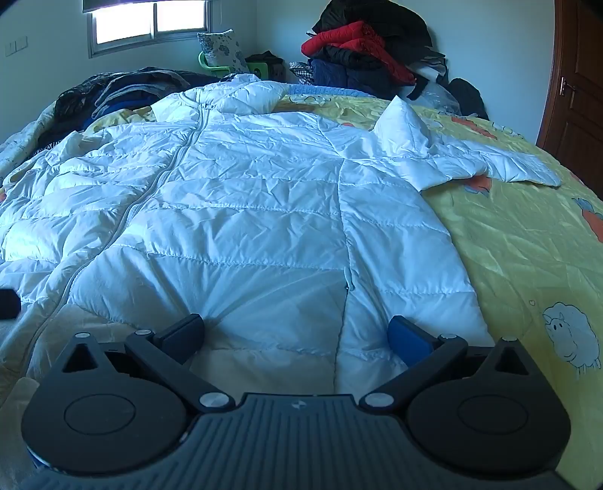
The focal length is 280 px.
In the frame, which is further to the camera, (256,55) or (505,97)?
(256,55)

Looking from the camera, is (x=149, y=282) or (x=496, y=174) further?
(x=496, y=174)

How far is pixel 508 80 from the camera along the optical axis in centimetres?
119.2

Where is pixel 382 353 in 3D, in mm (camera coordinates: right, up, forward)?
(34, -40, 102)

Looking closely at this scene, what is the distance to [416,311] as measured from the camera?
11.0 centimetres

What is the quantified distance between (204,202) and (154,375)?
128 millimetres

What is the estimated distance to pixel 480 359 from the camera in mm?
68

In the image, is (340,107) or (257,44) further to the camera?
(257,44)

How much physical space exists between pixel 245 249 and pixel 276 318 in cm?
4.0

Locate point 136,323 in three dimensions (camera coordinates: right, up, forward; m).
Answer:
(-0.071, -0.031, 0.108)

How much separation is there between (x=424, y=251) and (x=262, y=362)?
0.308 feet

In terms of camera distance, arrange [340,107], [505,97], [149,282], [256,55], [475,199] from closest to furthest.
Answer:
[149,282]
[475,199]
[340,107]
[505,97]
[256,55]

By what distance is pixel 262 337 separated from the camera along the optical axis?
105 millimetres

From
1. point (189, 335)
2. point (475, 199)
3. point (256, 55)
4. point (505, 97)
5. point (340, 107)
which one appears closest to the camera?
point (189, 335)

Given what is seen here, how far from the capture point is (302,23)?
191.6 centimetres

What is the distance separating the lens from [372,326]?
108 mm

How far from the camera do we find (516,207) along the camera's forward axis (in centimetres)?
20.3

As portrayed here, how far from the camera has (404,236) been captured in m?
0.141

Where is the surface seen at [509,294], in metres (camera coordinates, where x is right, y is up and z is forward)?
(0.123, -0.024, 0.126)

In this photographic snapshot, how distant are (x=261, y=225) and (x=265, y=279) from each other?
0.037m

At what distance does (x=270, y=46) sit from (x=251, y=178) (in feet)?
9.498

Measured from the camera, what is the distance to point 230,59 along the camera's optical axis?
180.4 centimetres

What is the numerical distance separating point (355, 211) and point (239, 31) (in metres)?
2.965
